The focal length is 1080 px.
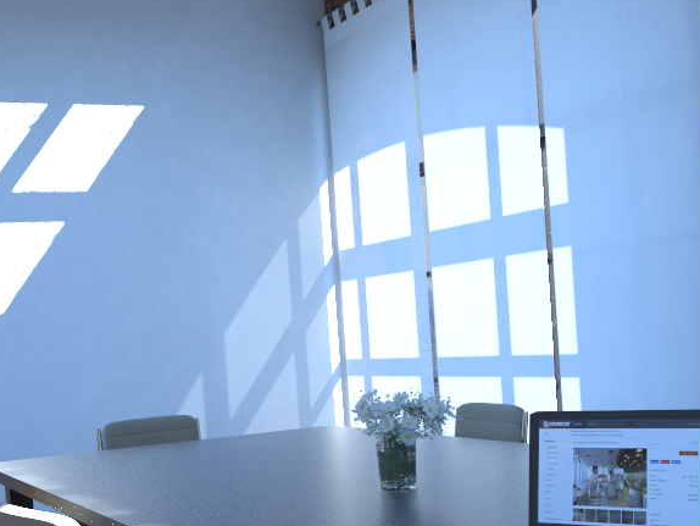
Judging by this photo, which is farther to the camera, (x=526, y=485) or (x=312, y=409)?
(x=312, y=409)

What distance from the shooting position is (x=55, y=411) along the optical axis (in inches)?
298

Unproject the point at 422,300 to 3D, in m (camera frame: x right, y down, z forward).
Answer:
(0.51, 0.27, 7.71)

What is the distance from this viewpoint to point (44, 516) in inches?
93.7

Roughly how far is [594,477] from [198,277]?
6.20 m

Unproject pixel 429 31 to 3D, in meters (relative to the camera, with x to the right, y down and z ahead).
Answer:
(0.53, -1.55, 7.56)

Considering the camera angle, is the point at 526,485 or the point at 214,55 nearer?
the point at 526,485

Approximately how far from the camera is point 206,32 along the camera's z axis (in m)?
8.44

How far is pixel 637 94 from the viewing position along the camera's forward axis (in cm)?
593

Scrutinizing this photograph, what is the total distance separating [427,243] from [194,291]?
74.0 inches

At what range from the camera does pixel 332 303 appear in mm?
8782

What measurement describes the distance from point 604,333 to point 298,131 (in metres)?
3.50

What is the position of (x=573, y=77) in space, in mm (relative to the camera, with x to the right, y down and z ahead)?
(1245, -1029, 6345)

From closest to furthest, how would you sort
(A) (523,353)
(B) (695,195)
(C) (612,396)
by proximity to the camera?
(B) (695,195) → (C) (612,396) → (A) (523,353)

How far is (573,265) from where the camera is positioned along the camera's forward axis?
636cm

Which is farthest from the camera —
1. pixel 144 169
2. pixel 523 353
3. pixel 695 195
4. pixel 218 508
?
pixel 144 169

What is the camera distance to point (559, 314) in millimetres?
6477

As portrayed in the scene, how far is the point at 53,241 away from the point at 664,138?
166 inches

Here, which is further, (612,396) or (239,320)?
(239,320)

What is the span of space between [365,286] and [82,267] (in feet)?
7.09

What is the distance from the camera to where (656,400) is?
5824 millimetres

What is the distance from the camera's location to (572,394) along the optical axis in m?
6.38

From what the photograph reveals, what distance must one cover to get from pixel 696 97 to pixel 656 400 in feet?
5.09
